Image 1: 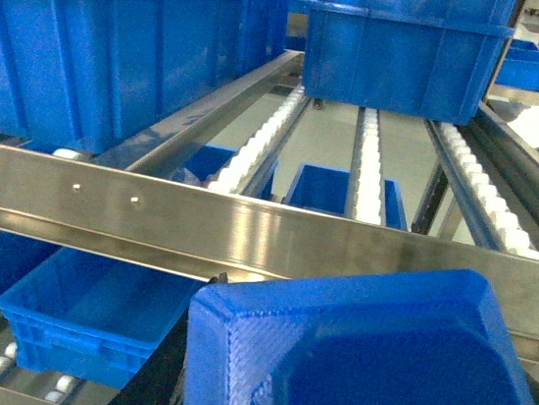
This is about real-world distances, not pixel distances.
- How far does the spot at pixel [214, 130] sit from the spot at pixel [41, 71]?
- 0.221 m
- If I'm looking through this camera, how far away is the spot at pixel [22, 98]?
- 0.404 m
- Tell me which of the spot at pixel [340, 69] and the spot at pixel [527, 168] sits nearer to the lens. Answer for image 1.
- the spot at pixel [527, 168]
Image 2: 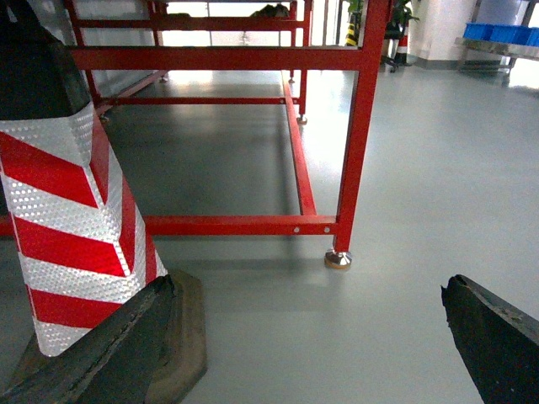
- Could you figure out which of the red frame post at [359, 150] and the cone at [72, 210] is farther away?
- the red frame post
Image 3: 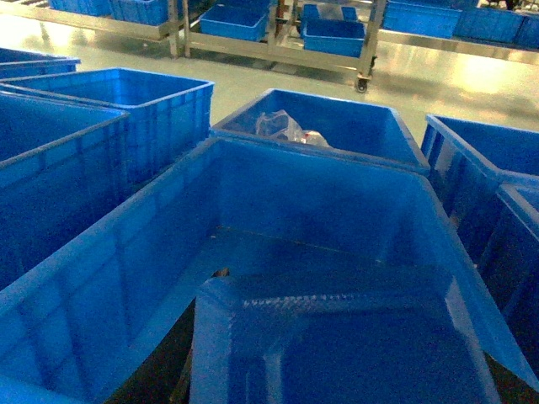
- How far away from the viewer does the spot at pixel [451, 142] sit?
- 0.678 m
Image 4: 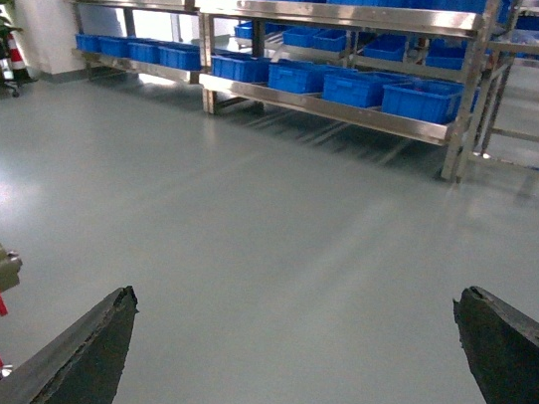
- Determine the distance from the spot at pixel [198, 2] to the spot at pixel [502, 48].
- 2.015 m
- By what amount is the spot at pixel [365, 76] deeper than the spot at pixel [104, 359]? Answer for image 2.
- 0.624 m
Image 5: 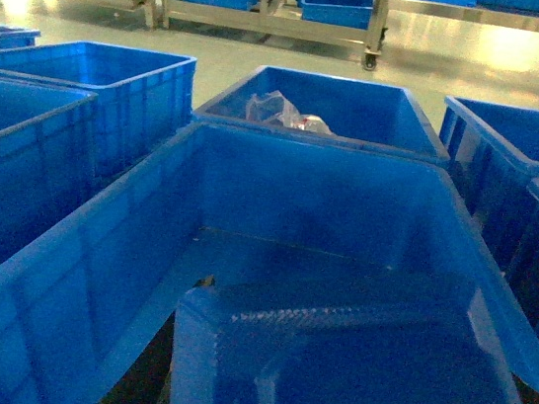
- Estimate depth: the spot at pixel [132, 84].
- 0.689 m
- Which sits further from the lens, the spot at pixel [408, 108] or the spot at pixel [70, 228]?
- the spot at pixel [408, 108]
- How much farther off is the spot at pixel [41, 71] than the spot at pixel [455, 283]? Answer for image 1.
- 0.314 m
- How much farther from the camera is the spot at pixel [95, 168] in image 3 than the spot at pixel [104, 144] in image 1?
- 0.097 m
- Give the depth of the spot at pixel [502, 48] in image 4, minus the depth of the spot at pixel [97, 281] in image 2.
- 1.430 m
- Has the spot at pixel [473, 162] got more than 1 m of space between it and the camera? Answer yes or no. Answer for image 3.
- no
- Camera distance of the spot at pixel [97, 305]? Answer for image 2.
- 0.581 m
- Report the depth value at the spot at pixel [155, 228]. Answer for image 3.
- 0.360 m
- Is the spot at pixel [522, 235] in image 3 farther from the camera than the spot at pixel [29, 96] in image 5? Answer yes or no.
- no
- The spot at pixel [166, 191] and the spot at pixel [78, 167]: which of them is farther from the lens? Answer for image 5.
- the spot at pixel [78, 167]
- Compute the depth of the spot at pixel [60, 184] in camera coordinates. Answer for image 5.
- 0.531 m
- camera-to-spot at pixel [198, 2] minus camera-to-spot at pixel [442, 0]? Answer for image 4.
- 0.539 m
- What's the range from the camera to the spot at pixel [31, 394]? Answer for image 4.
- 0.062 m
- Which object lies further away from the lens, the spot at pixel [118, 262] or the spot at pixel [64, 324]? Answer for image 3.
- the spot at pixel [118, 262]
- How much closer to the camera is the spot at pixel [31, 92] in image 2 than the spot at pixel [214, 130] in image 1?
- 0.112 m
